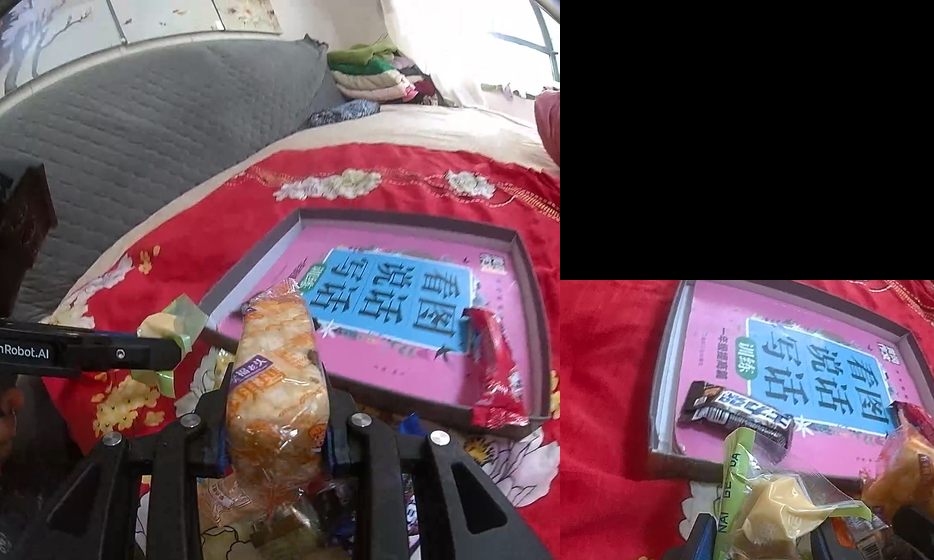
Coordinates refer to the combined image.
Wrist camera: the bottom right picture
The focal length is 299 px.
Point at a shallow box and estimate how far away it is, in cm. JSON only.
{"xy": [901, 368], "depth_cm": 35.4}
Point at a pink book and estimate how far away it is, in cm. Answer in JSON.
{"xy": [723, 318], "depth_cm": 26.4}
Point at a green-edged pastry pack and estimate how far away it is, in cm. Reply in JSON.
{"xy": [772, 506], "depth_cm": 10.3}
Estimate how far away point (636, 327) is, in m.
0.215
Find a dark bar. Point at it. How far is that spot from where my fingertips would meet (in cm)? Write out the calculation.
Where the fingertips would meet: at (765, 523), depth ≈ 13.1 cm
Dark bar: at (735, 416), depth ≈ 19.8 cm
Forward = object depth - fingertip depth = 19.8 - 13.1 = 6.7 cm
Right of the fingertips ≈ -2.0 cm
Down from the fingertips ≈ -5.4 cm
Distance = sqrt(forward^2 + right^2 + down^2) = sqrt(6.7^2 + (-2.0)^2 + (-5.4)^2) = 8.8 cm
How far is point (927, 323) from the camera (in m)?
0.467
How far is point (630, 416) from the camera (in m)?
0.190
